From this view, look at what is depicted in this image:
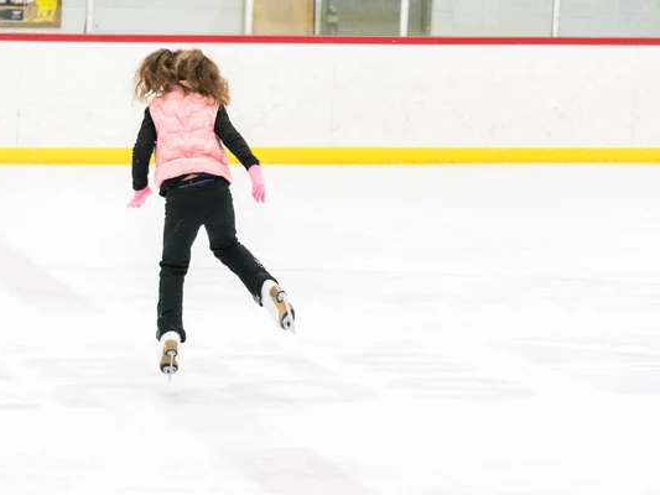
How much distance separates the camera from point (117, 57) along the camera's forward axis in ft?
65.4

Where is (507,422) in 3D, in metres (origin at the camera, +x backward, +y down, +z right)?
(-7.33, 0.42, 0.43)

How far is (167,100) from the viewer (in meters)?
8.00

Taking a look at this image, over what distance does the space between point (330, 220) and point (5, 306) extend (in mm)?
5021

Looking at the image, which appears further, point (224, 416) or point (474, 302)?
point (474, 302)

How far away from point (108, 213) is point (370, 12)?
228 inches

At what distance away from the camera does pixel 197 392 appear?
7874 mm

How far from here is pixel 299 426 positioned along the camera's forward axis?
7.17m

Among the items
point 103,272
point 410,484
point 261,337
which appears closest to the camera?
point 410,484

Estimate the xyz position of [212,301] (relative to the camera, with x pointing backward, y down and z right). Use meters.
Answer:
(-10.70, 0.19, -0.41)

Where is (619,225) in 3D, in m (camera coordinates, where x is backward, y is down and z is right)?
(-15.37, -0.11, 1.46)

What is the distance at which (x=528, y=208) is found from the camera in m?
16.6

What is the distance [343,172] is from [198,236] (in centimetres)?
596

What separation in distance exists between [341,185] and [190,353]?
9457 mm

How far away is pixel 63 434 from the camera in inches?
272

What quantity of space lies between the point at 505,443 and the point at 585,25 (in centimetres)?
1489

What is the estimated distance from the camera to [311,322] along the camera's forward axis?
10022 millimetres

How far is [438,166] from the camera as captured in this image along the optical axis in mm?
20650

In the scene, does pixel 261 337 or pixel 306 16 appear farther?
pixel 306 16

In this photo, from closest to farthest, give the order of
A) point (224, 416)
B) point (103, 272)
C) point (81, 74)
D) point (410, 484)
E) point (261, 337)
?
point (410, 484)
point (224, 416)
point (261, 337)
point (103, 272)
point (81, 74)

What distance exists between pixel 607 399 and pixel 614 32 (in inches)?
548

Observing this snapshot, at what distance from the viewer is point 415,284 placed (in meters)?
11.7

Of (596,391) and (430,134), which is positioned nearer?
(596,391)
